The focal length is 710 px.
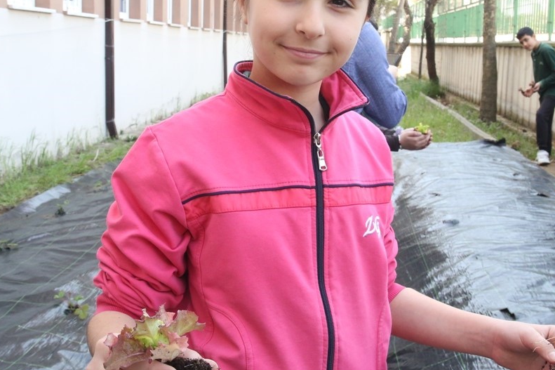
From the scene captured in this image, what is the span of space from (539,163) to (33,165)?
581 cm

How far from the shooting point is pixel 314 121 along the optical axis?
1.41 m

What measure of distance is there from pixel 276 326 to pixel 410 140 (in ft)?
7.52

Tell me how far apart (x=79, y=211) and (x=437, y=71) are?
20.3 metres

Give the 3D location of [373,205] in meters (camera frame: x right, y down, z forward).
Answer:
(0.20, 0.04, 1.45)

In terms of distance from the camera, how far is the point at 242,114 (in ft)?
4.46

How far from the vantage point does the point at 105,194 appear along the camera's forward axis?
5833 mm

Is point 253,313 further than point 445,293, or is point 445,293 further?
point 445,293

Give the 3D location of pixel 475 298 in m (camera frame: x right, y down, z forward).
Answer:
(1.02, 0.58, 3.69)

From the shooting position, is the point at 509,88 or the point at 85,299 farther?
the point at 509,88

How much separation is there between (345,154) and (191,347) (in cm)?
48

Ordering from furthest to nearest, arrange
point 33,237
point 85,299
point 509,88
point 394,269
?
point 509,88 > point 33,237 > point 85,299 > point 394,269

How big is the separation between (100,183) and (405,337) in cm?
500

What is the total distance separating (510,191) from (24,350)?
4261 mm

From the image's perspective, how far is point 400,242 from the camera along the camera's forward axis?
467 cm

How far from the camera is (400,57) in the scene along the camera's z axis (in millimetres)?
24551

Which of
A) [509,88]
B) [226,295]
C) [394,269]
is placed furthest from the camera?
[509,88]

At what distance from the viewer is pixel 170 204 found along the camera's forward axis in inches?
48.6

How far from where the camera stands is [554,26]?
12029mm

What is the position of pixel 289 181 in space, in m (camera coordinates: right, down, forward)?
(0.02, -0.01, 1.33)

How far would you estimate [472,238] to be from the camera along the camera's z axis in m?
4.62

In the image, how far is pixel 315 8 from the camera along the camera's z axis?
1.28 metres

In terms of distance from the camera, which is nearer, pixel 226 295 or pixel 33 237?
pixel 226 295
